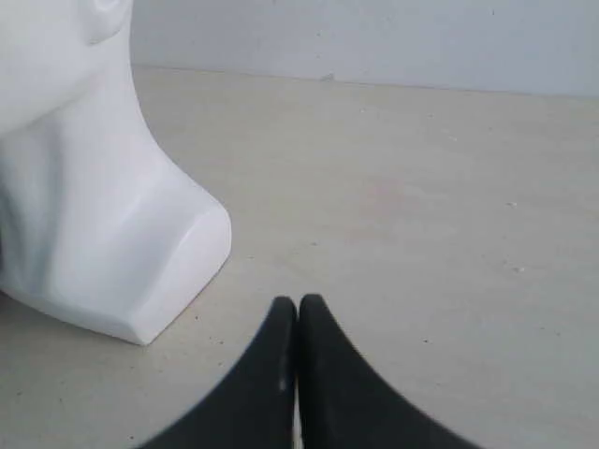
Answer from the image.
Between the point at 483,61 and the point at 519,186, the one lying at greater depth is the point at 483,61.
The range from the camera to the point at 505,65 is 59 cm.
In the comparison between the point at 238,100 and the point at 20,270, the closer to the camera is the point at 20,270.
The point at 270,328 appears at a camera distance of 10 cm.
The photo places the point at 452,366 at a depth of 30 cm.
